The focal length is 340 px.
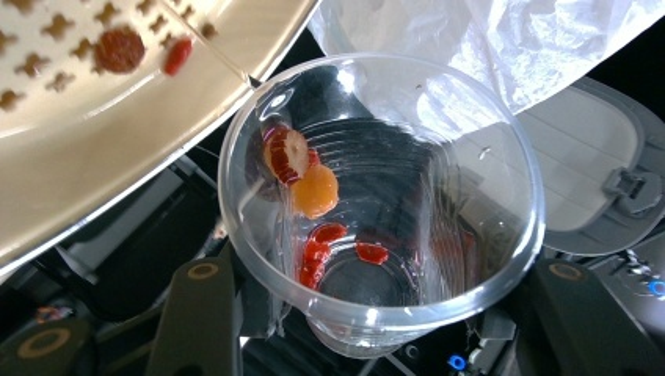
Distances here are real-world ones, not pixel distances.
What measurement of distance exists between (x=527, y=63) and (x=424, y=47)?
2.14 inches

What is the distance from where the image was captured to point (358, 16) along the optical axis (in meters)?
0.204

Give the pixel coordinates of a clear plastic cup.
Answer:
[381,206]

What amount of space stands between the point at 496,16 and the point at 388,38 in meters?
0.058

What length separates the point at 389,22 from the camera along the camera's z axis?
192mm

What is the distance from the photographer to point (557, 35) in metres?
0.167

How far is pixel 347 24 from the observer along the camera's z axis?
21.3 cm

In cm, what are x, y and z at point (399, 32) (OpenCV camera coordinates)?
(3.8, -8.8, 19.1)

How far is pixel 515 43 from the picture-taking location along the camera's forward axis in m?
0.172

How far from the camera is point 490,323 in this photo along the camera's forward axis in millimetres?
76

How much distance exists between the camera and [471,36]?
17.4 centimetres

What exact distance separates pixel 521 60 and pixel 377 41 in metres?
0.080

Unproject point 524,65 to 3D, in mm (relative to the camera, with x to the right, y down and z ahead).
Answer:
(102, -65, 180)

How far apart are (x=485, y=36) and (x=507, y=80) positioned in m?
0.031

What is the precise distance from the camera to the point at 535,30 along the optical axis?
0.166 m
